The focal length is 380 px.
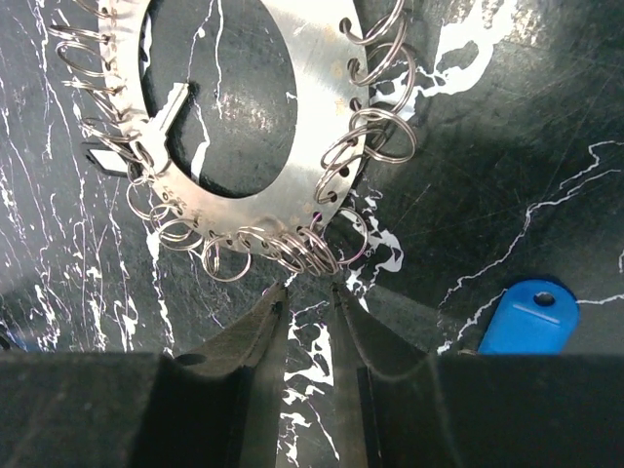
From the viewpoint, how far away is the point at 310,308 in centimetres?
18.2

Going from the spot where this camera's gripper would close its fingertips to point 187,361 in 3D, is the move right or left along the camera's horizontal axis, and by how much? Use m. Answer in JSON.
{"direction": "left", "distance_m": 0.022}

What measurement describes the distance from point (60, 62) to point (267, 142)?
13.8cm

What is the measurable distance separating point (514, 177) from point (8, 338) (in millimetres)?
694

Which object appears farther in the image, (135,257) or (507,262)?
(135,257)

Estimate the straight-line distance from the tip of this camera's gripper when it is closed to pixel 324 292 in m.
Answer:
0.025

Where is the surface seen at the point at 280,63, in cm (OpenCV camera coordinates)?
(-1.1, -6.2, 13.5)

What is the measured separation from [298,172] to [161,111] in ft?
0.247

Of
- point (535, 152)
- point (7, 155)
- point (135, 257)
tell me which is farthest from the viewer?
point (7, 155)

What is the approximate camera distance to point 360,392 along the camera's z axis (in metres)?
0.067

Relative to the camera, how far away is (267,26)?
132 mm

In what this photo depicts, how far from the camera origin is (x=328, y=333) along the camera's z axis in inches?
7.21

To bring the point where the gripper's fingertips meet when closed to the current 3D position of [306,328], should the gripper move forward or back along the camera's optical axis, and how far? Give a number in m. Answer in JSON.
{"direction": "forward", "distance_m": 0.041}

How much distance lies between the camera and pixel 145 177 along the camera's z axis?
0.645ft

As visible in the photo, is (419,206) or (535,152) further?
(419,206)

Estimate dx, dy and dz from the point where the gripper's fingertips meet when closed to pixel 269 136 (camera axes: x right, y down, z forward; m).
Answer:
(-0.016, -0.060, 0.002)

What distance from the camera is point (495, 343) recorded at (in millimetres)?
134

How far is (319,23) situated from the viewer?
11.8cm

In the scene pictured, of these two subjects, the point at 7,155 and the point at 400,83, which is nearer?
the point at 400,83

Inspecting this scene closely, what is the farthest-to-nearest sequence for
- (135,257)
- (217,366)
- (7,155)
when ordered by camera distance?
(7,155) > (135,257) > (217,366)

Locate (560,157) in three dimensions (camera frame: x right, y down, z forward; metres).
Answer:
(0.067, -0.022, 0.103)

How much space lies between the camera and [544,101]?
0.100 meters

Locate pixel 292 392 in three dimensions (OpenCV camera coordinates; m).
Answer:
(-0.012, 0.090, 0.222)

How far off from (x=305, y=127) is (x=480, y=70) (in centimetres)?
5.8

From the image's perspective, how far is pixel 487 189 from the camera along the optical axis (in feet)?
0.383
